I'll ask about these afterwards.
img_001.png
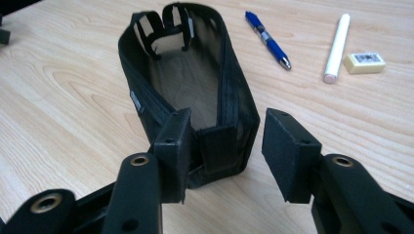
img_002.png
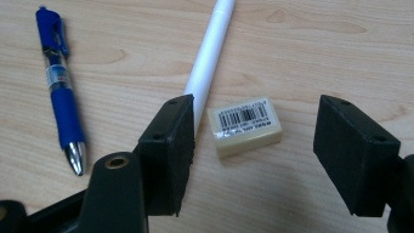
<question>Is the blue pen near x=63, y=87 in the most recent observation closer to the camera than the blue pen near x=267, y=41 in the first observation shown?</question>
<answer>Yes.</answer>
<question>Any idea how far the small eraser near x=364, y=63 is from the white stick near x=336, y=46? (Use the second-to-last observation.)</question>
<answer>1.6 in.</answer>
